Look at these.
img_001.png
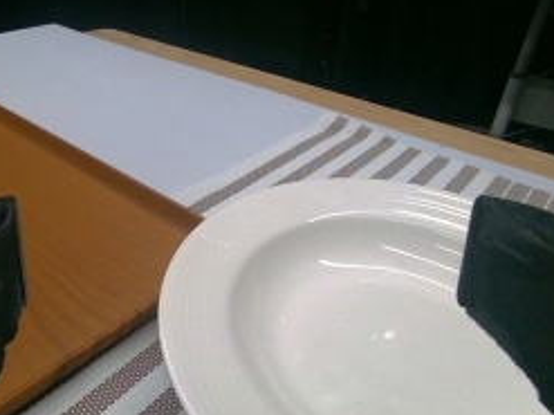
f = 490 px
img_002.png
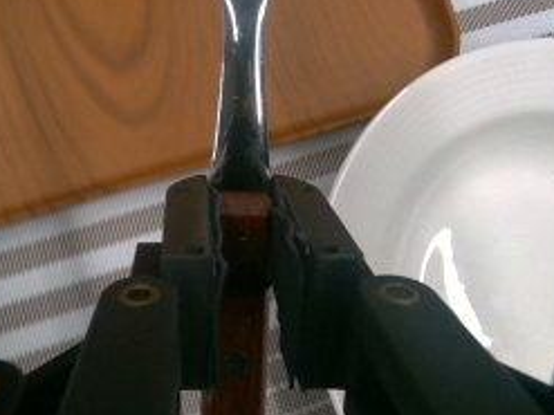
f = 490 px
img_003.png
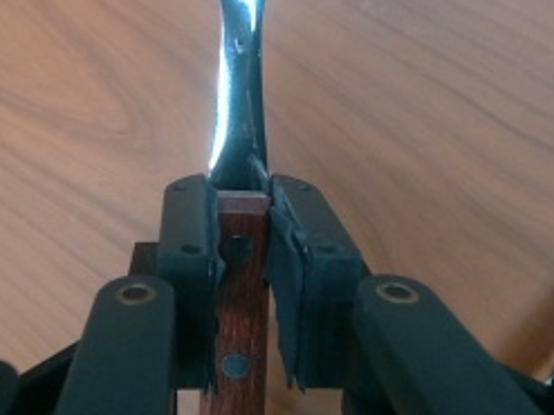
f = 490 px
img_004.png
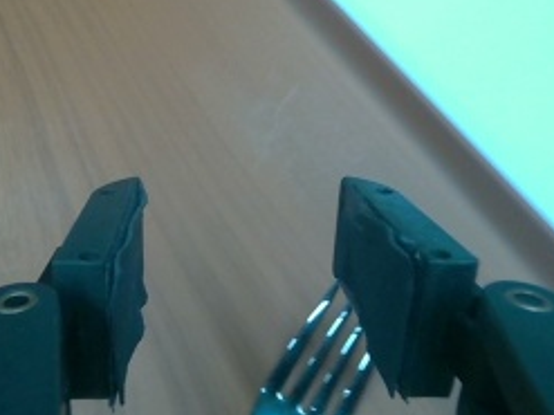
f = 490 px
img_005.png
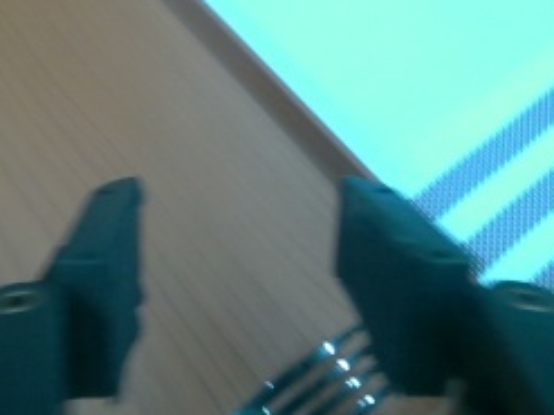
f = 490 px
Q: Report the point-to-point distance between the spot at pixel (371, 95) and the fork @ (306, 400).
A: I'd say 119 millimetres.
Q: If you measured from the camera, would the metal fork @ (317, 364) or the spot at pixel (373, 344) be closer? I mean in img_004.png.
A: The spot at pixel (373, 344), by the look of it.
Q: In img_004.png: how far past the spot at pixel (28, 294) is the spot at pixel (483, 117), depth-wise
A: Close to 130 millimetres.
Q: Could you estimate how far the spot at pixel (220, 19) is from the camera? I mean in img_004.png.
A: 203 millimetres.
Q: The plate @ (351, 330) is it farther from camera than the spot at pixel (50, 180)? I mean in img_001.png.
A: no
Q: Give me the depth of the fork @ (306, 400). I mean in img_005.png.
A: That's 155 millimetres.
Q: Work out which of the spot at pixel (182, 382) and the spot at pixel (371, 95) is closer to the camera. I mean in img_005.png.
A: The spot at pixel (182, 382) is closer to the camera.
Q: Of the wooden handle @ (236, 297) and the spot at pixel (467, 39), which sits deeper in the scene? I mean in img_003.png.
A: The spot at pixel (467, 39) is more distant.
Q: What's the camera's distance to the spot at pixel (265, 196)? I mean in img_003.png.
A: 98 millimetres or so.
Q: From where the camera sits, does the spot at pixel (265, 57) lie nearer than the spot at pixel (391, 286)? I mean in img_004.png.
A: no
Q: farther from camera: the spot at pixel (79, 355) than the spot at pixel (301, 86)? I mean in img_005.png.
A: no
